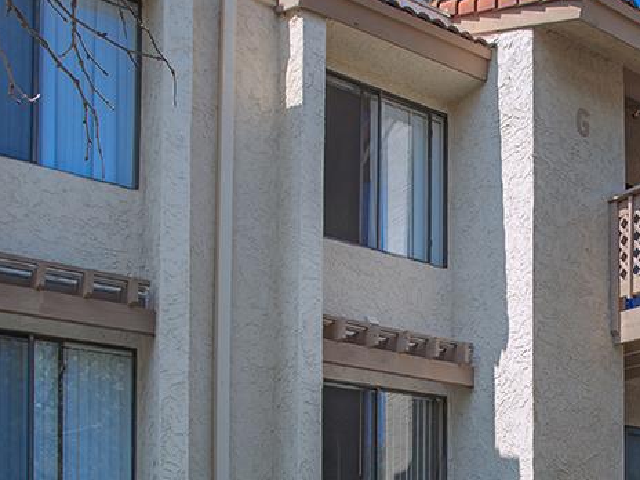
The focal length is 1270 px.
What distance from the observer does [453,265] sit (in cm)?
1426

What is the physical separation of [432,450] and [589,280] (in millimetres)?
2538

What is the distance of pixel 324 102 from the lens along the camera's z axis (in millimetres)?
13377

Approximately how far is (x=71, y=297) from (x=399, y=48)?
14.9ft

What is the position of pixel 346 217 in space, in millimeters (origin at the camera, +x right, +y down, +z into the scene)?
(295, -240, 13726)

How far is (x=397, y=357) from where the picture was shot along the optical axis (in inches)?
516

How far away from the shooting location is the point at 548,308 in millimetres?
13202

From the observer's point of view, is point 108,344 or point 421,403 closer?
point 108,344

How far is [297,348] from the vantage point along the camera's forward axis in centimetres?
1212

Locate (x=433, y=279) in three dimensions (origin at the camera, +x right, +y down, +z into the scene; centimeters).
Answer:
(127, 43, 1414)

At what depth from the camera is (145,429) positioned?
1152 centimetres

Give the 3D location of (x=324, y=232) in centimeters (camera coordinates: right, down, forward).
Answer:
(6, -8, 1341)

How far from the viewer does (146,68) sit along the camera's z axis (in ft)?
41.1

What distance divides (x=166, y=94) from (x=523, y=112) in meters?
3.91

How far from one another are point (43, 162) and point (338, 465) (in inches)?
163

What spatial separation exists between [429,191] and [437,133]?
711 mm

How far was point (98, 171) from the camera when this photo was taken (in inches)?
475

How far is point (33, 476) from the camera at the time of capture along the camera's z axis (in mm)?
11137

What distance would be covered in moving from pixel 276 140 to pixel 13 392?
3.61 metres

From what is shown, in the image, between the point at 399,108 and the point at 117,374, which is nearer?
the point at 117,374

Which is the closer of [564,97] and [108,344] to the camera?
[108,344]
